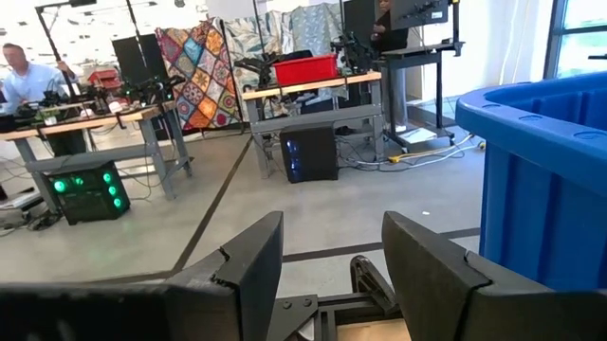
[request] Say someone nudges the patterned cloth at pixel (194, 47) straight away from the middle of the picture. Would it slide left or right?
[reply] left
[request] To reach the patterned cloth at pixel (194, 47) from the image centre, should the gripper move towards or away from the image's left edge?
[reply] towards
